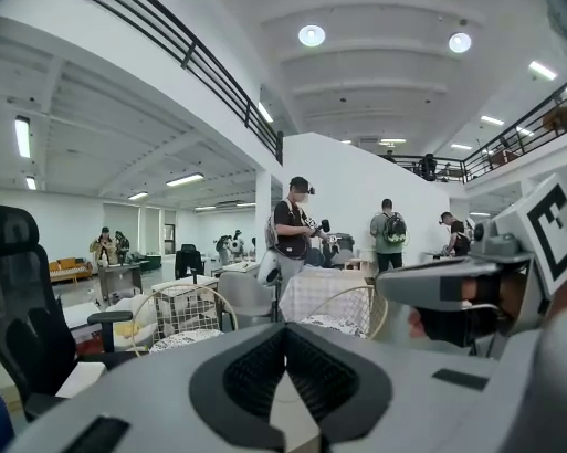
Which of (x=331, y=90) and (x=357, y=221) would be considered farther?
(x=331, y=90)

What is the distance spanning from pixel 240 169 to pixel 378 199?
10.730 feet

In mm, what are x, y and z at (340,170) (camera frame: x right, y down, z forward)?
(1354, -1344, 3794)

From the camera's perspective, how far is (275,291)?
4.159ft

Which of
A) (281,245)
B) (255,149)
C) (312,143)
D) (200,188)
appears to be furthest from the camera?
(200,188)

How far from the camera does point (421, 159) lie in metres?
4.76

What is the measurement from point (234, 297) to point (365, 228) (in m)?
3.25

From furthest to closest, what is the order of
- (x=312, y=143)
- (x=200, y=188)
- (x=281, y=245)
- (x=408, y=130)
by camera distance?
(x=408, y=130) → (x=200, y=188) → (x=312, y=143) → (x=281, y=245)

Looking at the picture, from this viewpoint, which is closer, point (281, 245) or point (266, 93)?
point (281, 245)

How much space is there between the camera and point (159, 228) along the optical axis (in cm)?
526.8

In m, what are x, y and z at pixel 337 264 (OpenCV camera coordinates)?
(0.912, 0.634, 2.675)

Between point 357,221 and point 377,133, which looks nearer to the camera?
point 357,221

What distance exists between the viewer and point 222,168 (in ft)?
12.20

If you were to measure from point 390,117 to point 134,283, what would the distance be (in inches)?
392.53

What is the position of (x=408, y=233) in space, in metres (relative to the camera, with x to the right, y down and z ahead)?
(2.747, 0.111, 3.173)

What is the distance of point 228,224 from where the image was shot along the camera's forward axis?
6.23 meters

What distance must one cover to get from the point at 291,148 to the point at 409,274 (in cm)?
466.0

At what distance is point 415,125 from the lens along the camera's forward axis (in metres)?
5.66

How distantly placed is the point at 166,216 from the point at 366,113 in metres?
8.64

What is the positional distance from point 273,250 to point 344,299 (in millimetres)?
847

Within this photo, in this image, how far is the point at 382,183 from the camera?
3.46 metres

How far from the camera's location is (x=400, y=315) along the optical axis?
179.6 centimetres

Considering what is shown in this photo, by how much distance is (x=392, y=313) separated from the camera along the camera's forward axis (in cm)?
188.4
